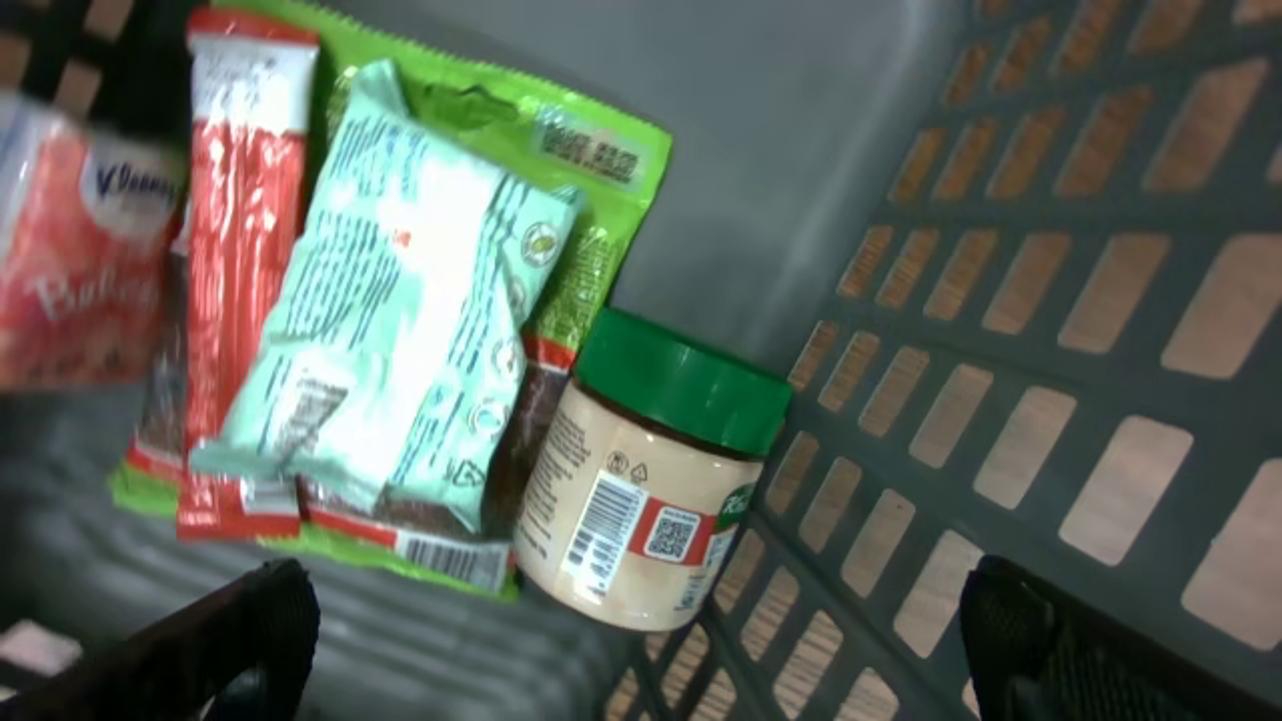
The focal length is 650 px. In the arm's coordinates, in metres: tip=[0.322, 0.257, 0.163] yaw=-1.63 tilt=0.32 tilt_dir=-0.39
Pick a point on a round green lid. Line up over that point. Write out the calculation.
Round green lid: at (666, 377)
Spot straight below the gripper: (606, 438)
Offset right in the picture ≈ 0.015 m
Offset up in the picture ≈ 0.018 m
Picture right, in the arm's axes = (cos(yaw), sin(yaw)) = (cos(-1.63), sin(-1.63)) = (-0.059, -0.998)
Picture up, in the arm's axes = (-sin(yaw), cos(yaw)) = (0.998, -0.059)
Move = offset right * picture right + offset up * picture up = 0.015 * (-0.059, -0.998) + 0.018 * (0.998, -0.059) = (0.017, -0.016) m
Goal = tip + move = (0.322, 0.257) + (0.017, -0.016) = (0.339, 0.241) m
Length of the move = sqrt(0.017^2 + (-0.016)^2) = 0.023 m
Lined up to begin with (within 0.02 m)? 0.023 >= 0.02, so no
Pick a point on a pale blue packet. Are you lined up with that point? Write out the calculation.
Pale blue packet: at (371, 409)
Spot straight below the gripper: (606, 438)
Offset right in the picture ≈ -0.066 m
Offset up in the picture ≈ 0.006 m
Picture right, in the arm's axes = (cos(yaw), sin(yaw)) = (cos(-1.63), sin(-1.63)) = (-0.059, -0.998)
Picture up, in the arm's axes = (-sin(yaw), cos(yaw)) = (0.998, -0.059)
Move = offset right * picture right + offset up * picture up = -0.066 * (-0.059, -0.998) + 0.006 * (0.998, -0.059) = (0.010, 0.066) m
Goal = tip + move = (0.322, 0.257) + (0.010, 0.066) = (0.332, 0.323) m
Length of the move = sqrt(0.010^2 + 0.066^2) = 0.067 m
Lined up (within 0.02 m)? 0.067 >= 0.02, so no
